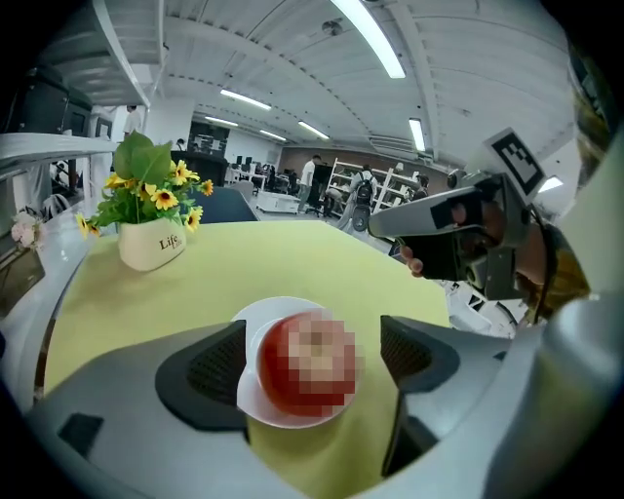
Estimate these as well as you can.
Which is nearer in depth, the apple @ (x=306, y=363) or the spot at (x=322, y=254)?

apple @ (x=306, y=363)

Camera distance of the plate @ (x=284, y=310)? (in cm) Number only.

18.7

From where this photo was taken, how far away is the spot at (x=260, y=128)? (in cm) Number only.

436.1

By what amount is the spot at (x=345, y=284) deeper than the spot at (x=299, y=319)? (in cm) Number only.

18.7

Judging from the image, how far is the plate @ (x=284, y=310) from the apple @ (x=306, y=363)? (in cm) Number only.

11.6

For my depth test, please say which of the spot at (x=227, y=367) and the spot at (x=300, y=311) is the farther object.

spot at (x=300, y=311)

What's the depth to the spot at (x=249, y=140)? (in cm) Number only.

463.1

